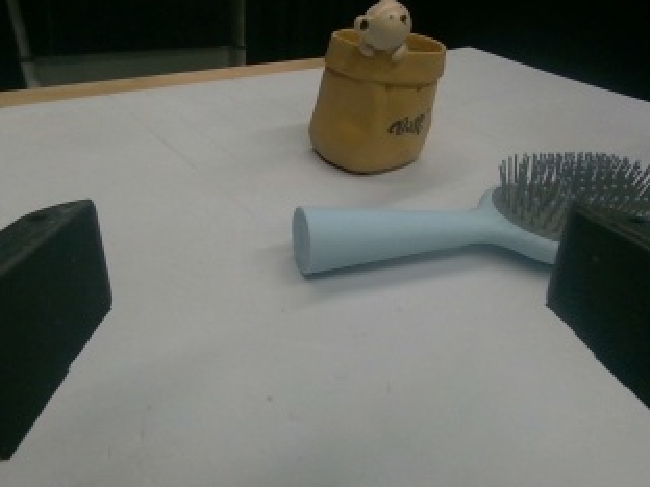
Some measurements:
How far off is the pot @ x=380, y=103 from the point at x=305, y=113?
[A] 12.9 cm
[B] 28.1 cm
A
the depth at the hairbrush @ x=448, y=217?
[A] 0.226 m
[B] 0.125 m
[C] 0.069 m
A
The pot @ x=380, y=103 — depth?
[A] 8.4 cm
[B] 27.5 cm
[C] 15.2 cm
B
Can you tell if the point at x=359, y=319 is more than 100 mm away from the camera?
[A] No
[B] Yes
B
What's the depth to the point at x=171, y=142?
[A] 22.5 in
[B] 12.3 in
B
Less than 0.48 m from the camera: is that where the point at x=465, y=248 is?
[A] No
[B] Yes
B
